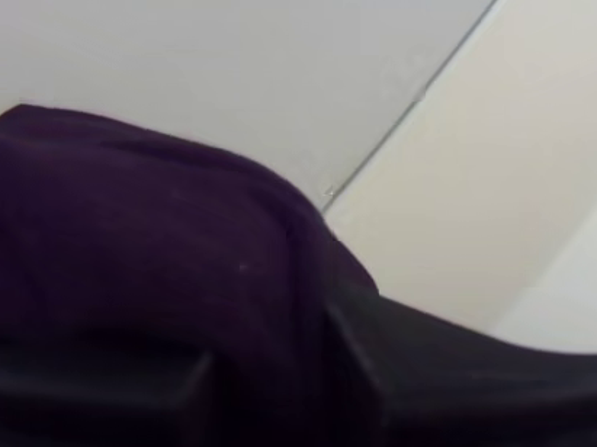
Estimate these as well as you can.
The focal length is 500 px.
What's the straight distance from point x=320, y=37 over to point x=275, y=28? (in m) No need to be exact. 0.05 metres.
Depth of point x=320, y=37 from the viewer? (in m) No need to be exact. 0.42 metres.
Now find how far point x=475, y=76 is from point x=199, y=84. (in m) No need to be exact. 0.36 metres.
